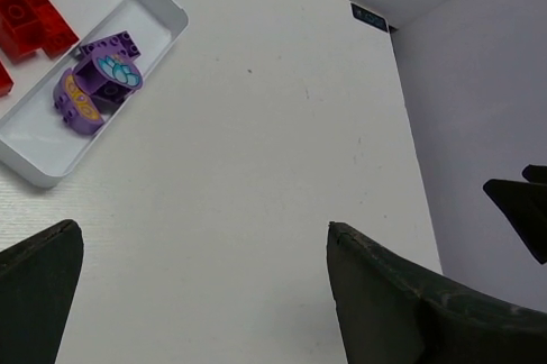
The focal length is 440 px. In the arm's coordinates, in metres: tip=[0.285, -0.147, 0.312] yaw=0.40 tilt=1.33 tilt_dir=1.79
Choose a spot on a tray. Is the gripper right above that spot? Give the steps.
Tray: pixel (172, 21)
Going straight down, the gripper lands at: (8, 305)
Error right in the image: about 0.122 m
Error up in the image: about 0.343 m
Image right, in the arm's axes = (cos(yaw), sin(yaw)) = (cos(0.40), sin(0.40)) = (0.921, 0.389)
Image up, in the arm's axes = (-sin(yaw), cos(yaw)) = (-0.389, 0.921)
Move = error right * image right + error up * image up = 0.122 * (0.921, 0.389) + 0.343 * (-0.389, 0.921) = (-0.021, 0.363) m
Target = tip + move = (0.285, -0.147) + (-0.021, 0.363) = (0.264, 0.216) m
Distance to move = sqrt((-0.021)^2 + 0.363^2) = 0.364 m
Lined up (within 0.02 m)? 0.364 >= 0.02, so no
